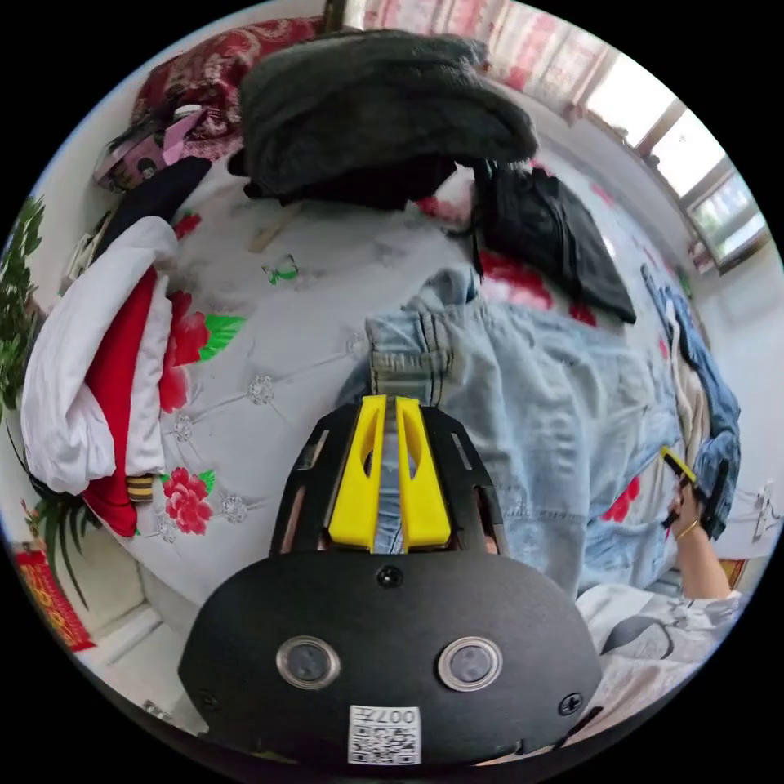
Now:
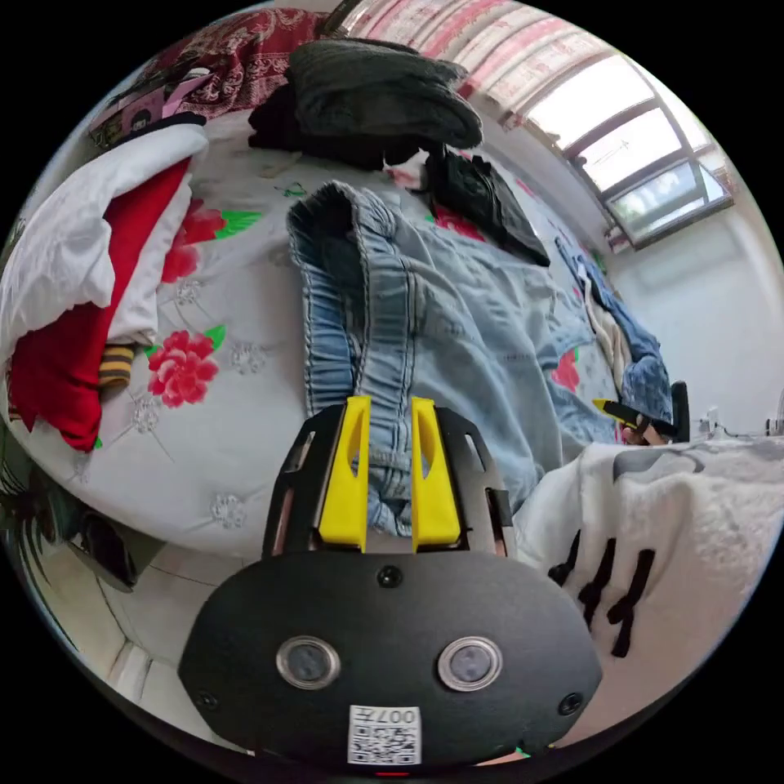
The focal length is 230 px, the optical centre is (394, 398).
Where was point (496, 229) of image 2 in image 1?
[567, 281]
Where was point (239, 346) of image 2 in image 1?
[227, 496]
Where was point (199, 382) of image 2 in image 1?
[201, 519]
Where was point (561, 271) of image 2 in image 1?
[648, 320]
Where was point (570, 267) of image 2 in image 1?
[658, 307]
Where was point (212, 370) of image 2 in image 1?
[209, 512]
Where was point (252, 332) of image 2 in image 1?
[236, 484]
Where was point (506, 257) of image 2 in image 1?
[579, 324]
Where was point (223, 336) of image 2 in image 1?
[213, 483]
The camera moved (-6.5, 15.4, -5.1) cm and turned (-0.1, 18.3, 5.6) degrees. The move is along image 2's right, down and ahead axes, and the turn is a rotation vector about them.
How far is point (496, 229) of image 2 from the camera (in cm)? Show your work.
Same point in image 1: (567, 281)
Lens distortion: too large to triangulate
Estimated depth ≈ 36.3 cm
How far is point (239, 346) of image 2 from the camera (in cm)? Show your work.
Same point in image 1: (227, 496)
Lens distortion: too large to triangulate
Estimated depth ≈ 16.7 cm
